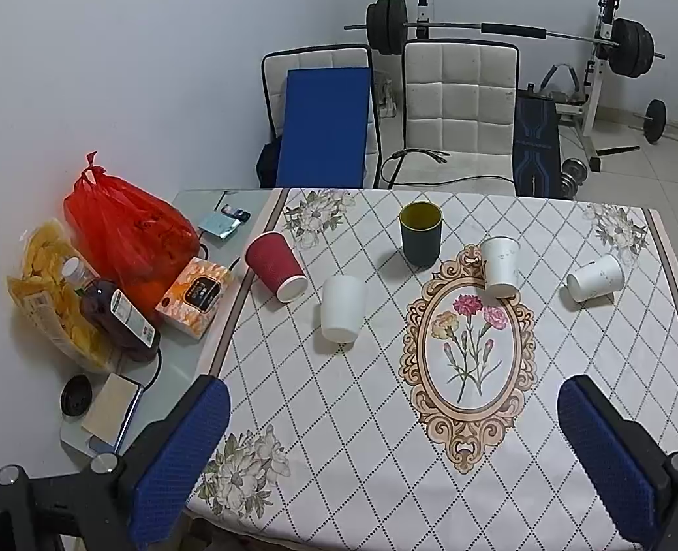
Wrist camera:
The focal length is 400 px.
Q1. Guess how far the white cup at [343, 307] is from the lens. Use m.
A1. 0.633

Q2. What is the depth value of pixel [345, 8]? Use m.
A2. 1.970

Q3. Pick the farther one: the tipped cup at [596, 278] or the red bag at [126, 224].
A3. red bag

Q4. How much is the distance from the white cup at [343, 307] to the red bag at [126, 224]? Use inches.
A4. 17.4

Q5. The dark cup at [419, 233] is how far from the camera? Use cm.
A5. 65.5

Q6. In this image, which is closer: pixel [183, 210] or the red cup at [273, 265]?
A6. red cup at [273, 265]

